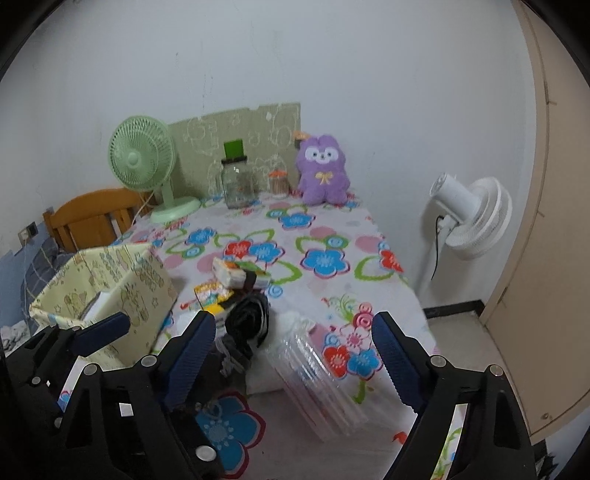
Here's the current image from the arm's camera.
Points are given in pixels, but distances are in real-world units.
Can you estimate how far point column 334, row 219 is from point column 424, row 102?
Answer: Best guess: 52.9 cm.
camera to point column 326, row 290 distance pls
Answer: Somewhere near 31.4 cm.
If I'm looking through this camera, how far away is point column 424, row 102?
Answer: Looks like 52.6 cm.
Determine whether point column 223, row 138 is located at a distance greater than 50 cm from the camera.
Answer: yes
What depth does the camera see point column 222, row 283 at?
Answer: Maybe 28.4 cm.
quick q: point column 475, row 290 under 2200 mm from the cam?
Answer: yes
